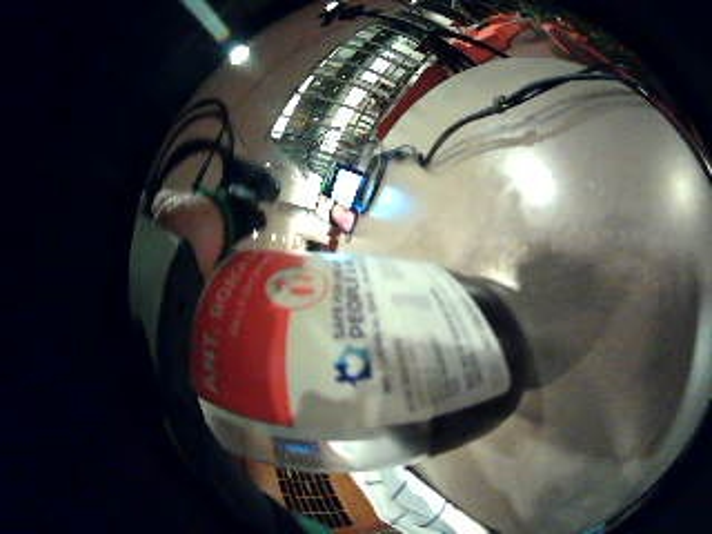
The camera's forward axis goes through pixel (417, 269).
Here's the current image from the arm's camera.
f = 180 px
(1) Depth to the spot at pixel (408, 372), please. Measure in millimeters.
Solution: The camera is 44 millimetres from the spot at pixel (408, 372).
(2) How much distance separates the camera from the spot at pixel (408, 383) (millimeters)?
Solution: Around 42 millimetres.
(3) Work out how far the spot at pixel (495, 279) is from the camera's viewpoint. Measure in millimeters.
Solution: Approximately 101 millimetres.
(4) Between the spot at pixel (401, 372) and the spot at pixel (495, 279), what's the distance (millimeters)?
Solution: It's about 79 millimetres.
(5) Camera distance of the spot at pixel (357, 328) (millimeters)?
Solution: I'd say 48 millimetres.
(6) Guess how far the spot at pixel (537, 394) is from the lens. Measure in millimeters.
Solution: Its depth is about 63 millimetres.
